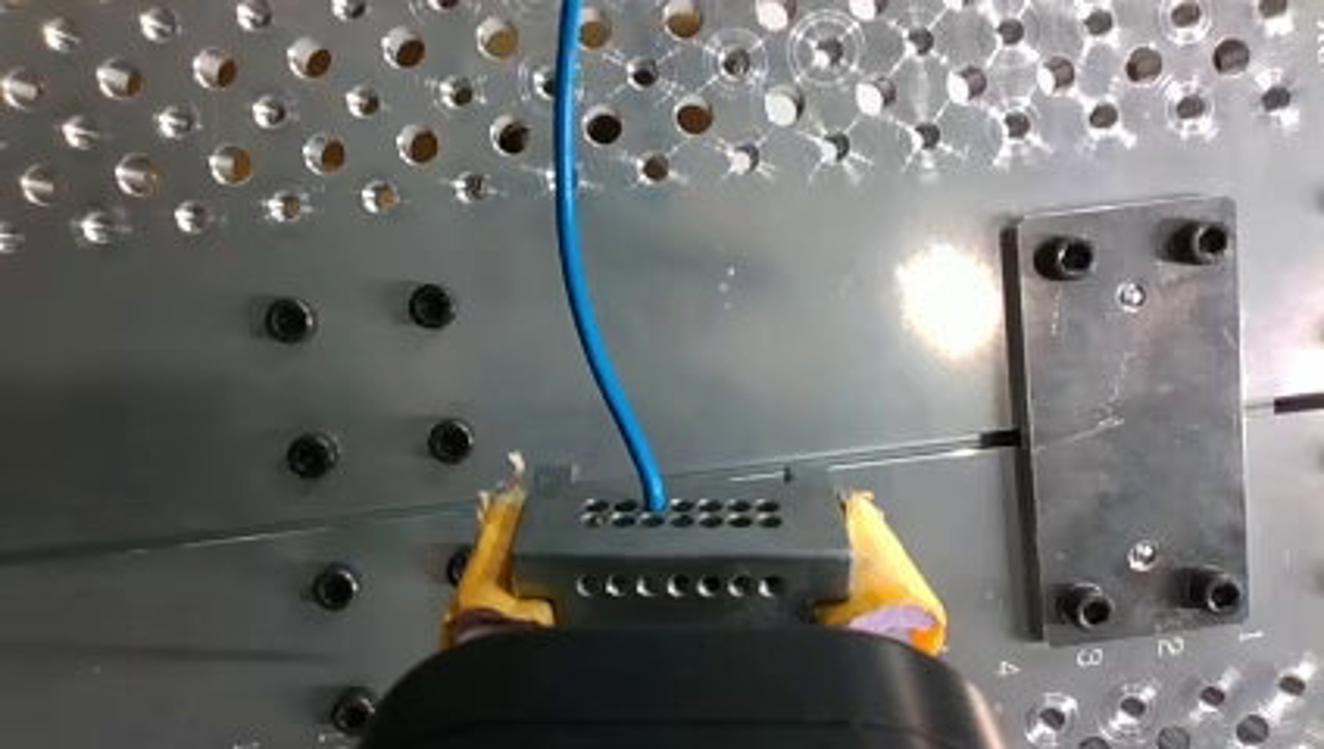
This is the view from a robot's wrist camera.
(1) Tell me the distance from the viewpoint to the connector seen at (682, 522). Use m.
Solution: I'd say 0.119 m.
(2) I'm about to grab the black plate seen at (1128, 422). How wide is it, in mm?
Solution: 51 mm or so.
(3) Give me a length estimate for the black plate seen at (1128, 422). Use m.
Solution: About 0.098 m, I think.
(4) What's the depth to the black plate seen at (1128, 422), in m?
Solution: I'd estimate 0.214 m.
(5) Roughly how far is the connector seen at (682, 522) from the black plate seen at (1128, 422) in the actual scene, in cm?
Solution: roughly 14.1 cm
